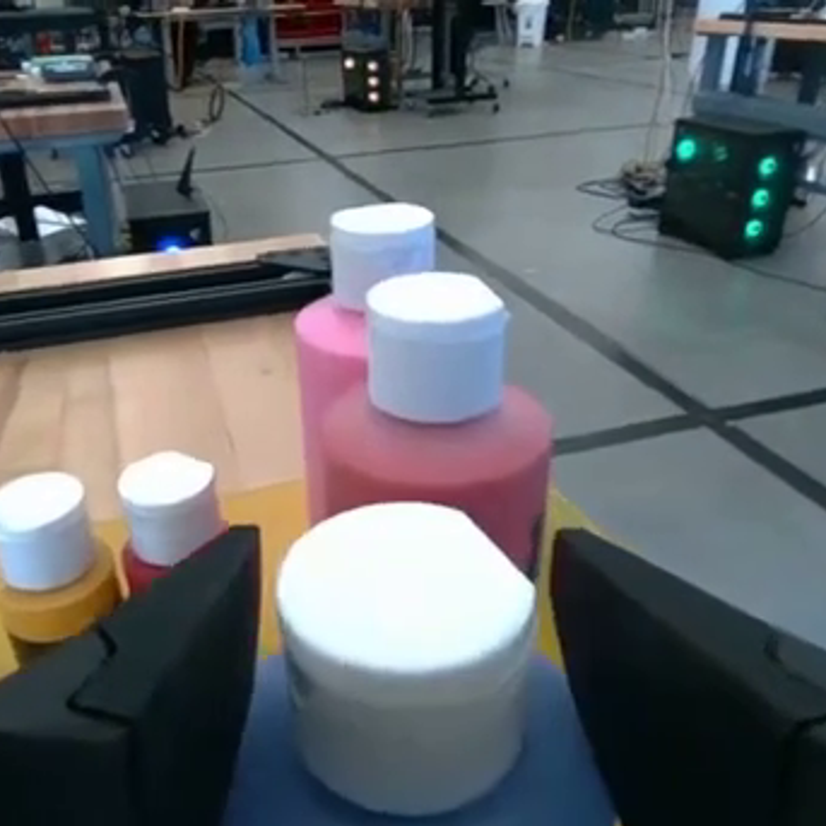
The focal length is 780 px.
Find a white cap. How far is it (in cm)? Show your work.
Pixel: (437, 316)
Edges: (437, 273), (437, 422)
Apparent size = 422 − 273 = 149 px
Real size ≈ 3.0 cm
Distance from the camera = focal length × real size / apparent size = 780 × 3.0 / 149 = 15.7 cm
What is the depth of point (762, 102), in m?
3.149
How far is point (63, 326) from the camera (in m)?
0.556
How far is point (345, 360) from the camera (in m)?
0.198
